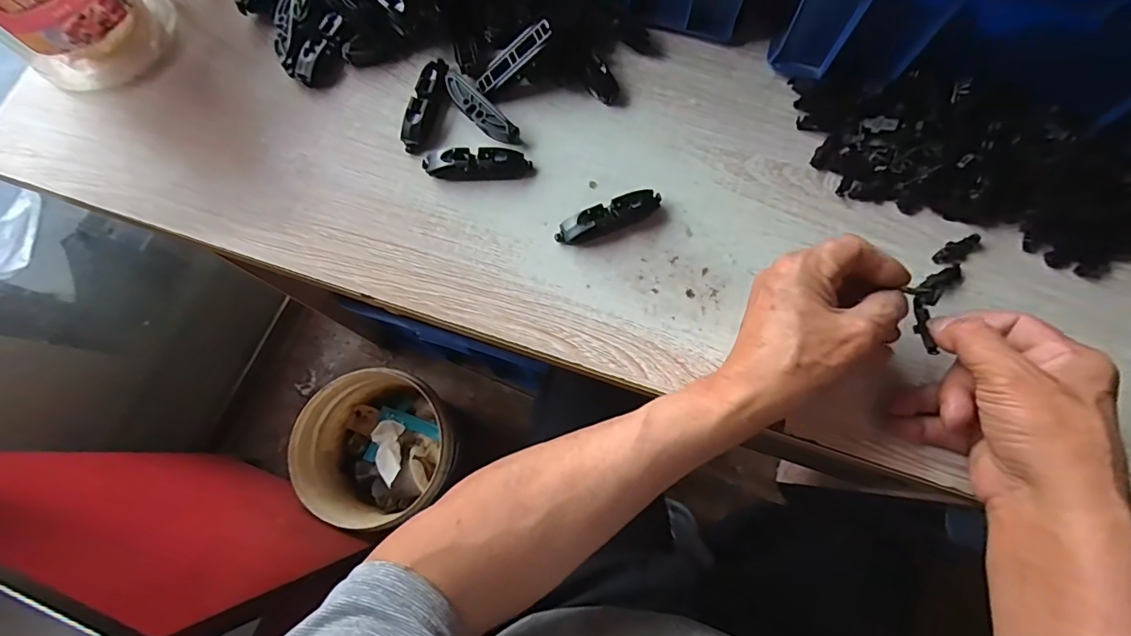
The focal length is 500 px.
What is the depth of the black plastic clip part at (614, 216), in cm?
37.9
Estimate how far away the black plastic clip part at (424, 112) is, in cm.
40.4
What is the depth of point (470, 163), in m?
0.383
